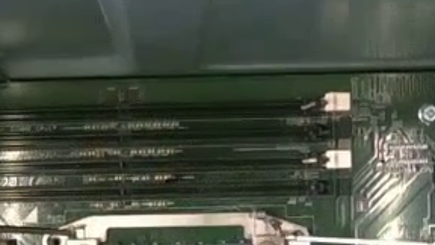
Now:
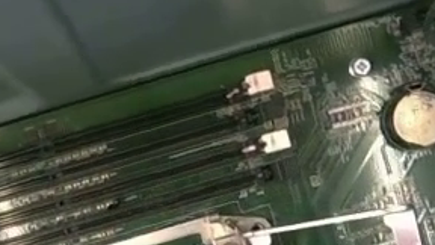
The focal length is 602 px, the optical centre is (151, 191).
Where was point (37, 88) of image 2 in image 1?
[137, 53]
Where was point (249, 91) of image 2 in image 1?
[326, 108]
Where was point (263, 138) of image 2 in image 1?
[327, 153]
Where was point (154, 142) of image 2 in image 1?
[224, 132]
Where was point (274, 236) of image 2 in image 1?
out of view
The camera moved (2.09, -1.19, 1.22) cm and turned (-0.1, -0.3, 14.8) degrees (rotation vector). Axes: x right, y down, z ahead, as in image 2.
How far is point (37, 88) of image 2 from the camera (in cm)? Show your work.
In image 1: (137, 53)
Lens distortion: small
Corrected for the turn = (137, 53) rotated by (0.1, 0.3, -14.8) degrees = (105, 60)
Parallax in x = 105 − 37 = 68 px
Pixels from centre = 105 − 151 = -46 px
Depth = (focal length × move right − pixels from centre × move ahead) / parallax = (602 × 2.09 − (-46) × 1.22) / 68 = (1258.18 − (-56.12)) / 68 = 1314.3 / 68 = 19.3 cm
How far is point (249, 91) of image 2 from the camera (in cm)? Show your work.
In image 1: (326, 108)
Lens distortion: small
Corrected for the turn = (326, 108) rotated by (0.1, 0.3, -14.8) degrees = (302, 64)
Parallax in x = 302 − 249 = 53 px
Pixels from centre = 302 − 151 = 151 px
Depth = (focal length × move right − pixels from centre × move ahead) / parallax = (602 × 2.09 − 151 × 1.22) / 53 = (1258.18 − 184.22) / 53 = 1073.96 / 53 = 20.3 cm
